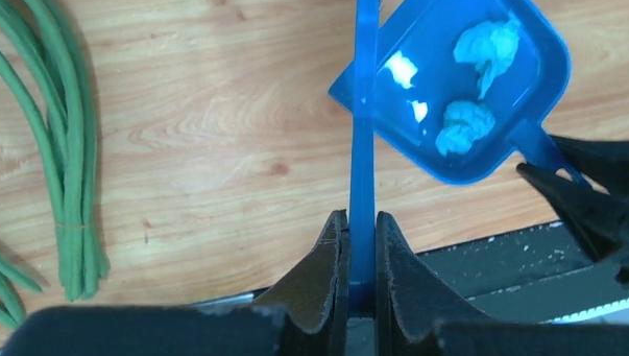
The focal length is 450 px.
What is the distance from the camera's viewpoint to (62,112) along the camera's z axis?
38.2 cm

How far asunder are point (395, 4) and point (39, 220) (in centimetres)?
37.6

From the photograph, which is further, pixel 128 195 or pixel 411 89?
pixel 128 195

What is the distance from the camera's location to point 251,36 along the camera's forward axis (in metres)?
0.408

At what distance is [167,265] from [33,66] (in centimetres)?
20.2

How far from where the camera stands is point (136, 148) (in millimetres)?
422

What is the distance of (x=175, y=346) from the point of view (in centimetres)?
3.4

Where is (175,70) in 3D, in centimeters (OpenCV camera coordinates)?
(-12.0, -9.5, 40.9)

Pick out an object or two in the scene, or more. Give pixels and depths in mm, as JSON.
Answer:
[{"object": "blue dustpan", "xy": [532, 46], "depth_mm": 277}, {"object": "blue hand brush", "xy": [366, 98], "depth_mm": 145}]

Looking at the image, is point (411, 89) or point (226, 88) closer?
point (411, 89)

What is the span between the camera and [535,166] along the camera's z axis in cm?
28.0

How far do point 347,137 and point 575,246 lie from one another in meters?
0.291

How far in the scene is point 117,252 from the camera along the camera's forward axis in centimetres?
44.2

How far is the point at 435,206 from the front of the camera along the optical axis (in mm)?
459

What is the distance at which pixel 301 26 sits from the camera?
0.409 metres

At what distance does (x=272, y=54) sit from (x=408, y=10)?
0.176m

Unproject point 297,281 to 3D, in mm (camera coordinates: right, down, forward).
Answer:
(-3, 20, 88)

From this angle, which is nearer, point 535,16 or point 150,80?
point 535,16
